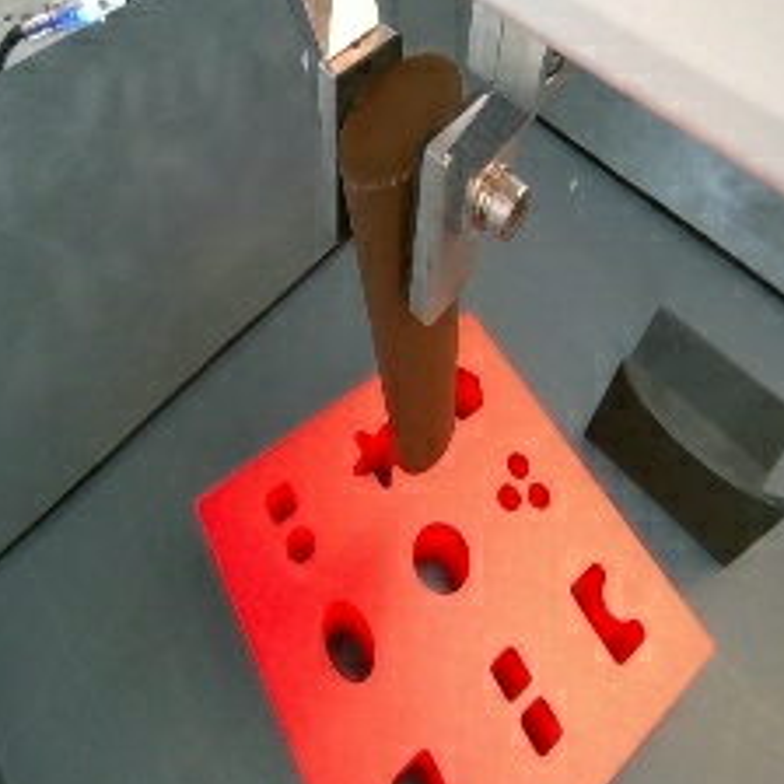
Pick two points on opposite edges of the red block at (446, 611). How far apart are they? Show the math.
Physical size ≈ 22.9 cm
Edge pixels: (284, 727), (606, 498)
Size in the image = sqrt((606 - 284)^2 + (727 - 498)^2) = 395 px
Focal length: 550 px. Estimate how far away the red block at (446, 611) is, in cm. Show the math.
Distance from the camera = focal length * physical size / size in the image = 550 * 22.9 / 395 = 31.9 cm
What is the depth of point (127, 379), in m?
0.420
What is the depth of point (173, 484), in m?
0.412
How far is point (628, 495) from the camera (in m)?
0.418
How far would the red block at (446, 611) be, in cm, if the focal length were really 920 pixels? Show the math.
Distance from the camera = focal length * physical size / size in the image = 920 * 22.9 / 395 = 53.3 cm
